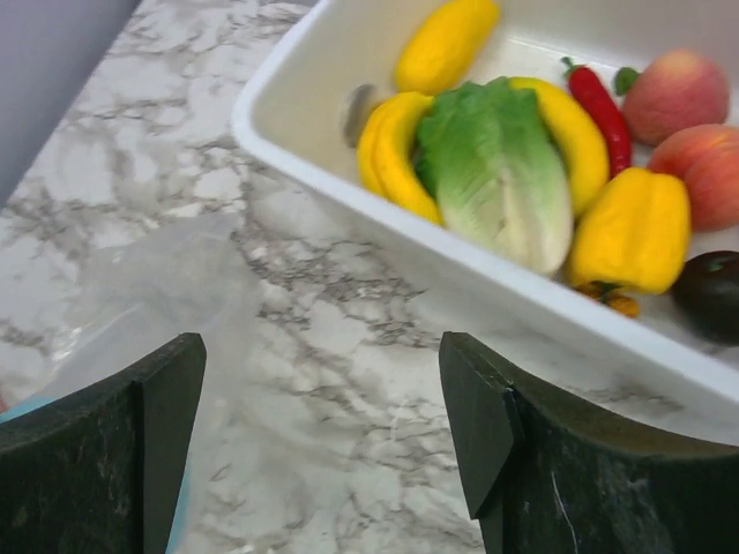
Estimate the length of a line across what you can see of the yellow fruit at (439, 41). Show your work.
Physical size ~ 5.9 cm
Opposite edges: (419, 29), (472, 62)
Size in pixels = sqrt((472 - 419)**2 + (62 - 29)**2) = 62 px
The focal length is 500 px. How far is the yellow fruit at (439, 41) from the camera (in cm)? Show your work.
Distance = focal length * physical size / size in pixels = 500 * 5.9 / 62 = 47.6 cm
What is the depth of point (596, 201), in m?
0.357
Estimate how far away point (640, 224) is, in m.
0.335
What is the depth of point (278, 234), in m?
0.485
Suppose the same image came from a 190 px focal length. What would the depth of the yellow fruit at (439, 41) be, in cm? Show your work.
Distance = focal length * physical size / size in pixels = 190 * 5.9 / 62 = 18.1 cm
